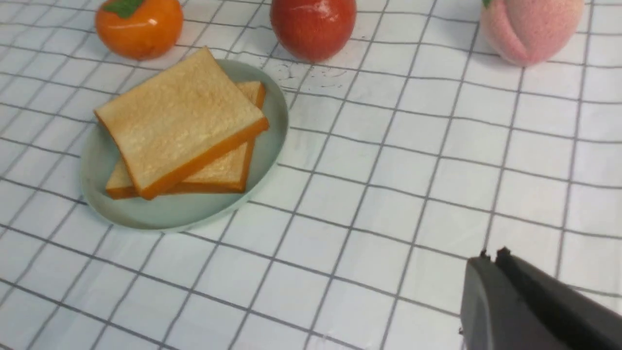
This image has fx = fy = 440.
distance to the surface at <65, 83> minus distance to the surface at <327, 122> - 9.1 cm
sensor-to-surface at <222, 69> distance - 42.9 cm
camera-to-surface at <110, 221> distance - 34.9 cm
